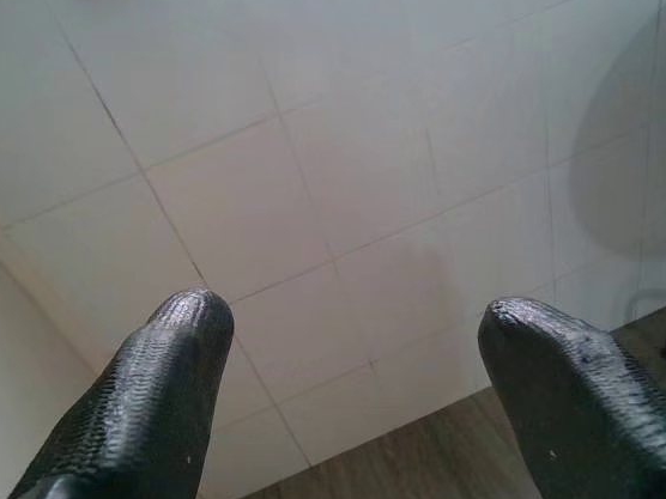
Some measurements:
What's the depth of point (350,85) in this frame? Use cm. Answer: around 62.1 cm
Estimate how far from the lens point (561,285) is. Use cm. Answer: around 91.3 cm
What is the Euclidean distance between point (255,473) and point (350,85)? Use cm. Answer: around 74.3 cm
Could you check if point (377,320) is closer to the camera than 100 cm? Answer: yes
Estimate the distance from the camera to point (255,473). Use cm. Answer: around 94.3 cm
In this image, which is closer: point (64,16) or point (616,311)? Answer: point (64,16)
Point (289,390) closer than 140 cm to the lens? Answer: yes
